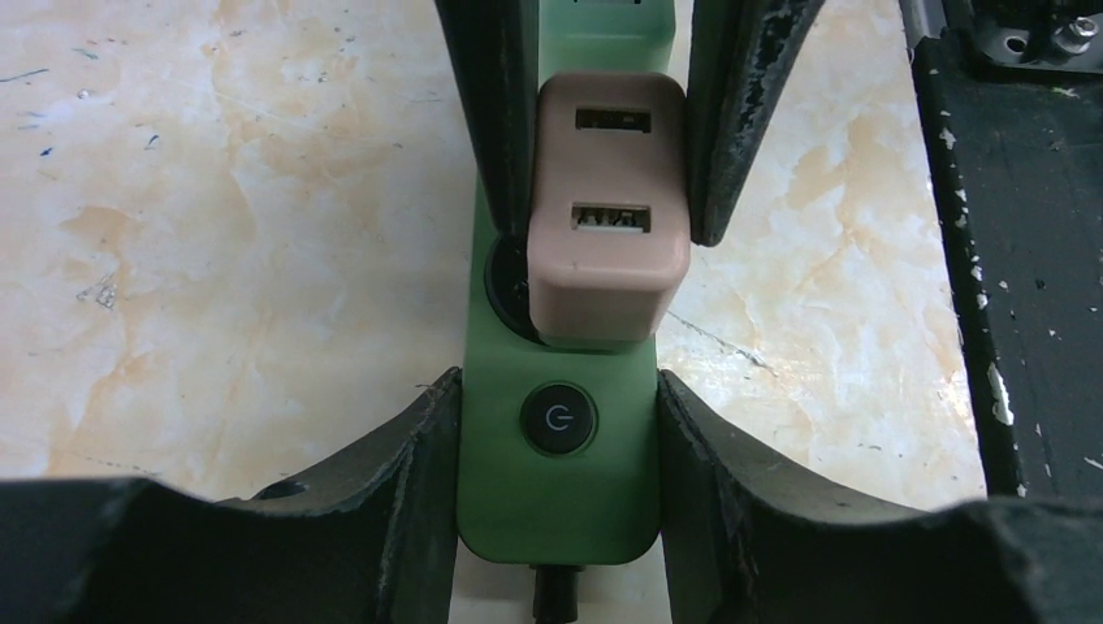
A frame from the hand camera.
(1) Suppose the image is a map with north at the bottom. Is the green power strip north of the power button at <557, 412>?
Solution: yes
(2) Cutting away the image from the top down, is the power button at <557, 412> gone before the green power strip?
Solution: yes
